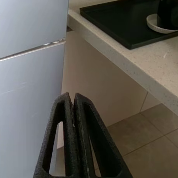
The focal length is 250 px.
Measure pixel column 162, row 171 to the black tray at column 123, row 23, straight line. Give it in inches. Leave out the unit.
37.2
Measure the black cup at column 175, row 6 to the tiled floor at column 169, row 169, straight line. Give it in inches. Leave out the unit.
39.0
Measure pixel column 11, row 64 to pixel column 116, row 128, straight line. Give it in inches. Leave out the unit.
39.6
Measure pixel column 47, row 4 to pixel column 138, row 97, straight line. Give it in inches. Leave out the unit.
35.7
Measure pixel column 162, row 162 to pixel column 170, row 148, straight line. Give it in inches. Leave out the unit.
4.6
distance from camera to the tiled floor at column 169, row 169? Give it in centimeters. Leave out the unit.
140.8
